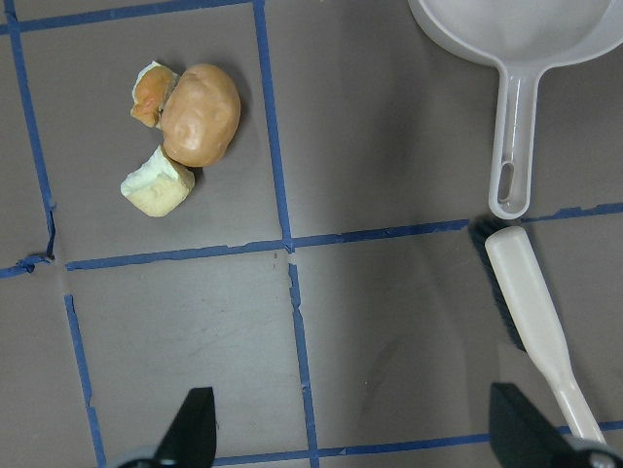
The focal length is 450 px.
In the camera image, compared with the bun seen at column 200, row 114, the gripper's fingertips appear lower.
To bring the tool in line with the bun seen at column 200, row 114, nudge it left.
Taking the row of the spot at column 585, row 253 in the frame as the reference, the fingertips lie below it.
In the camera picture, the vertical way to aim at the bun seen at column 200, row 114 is up.
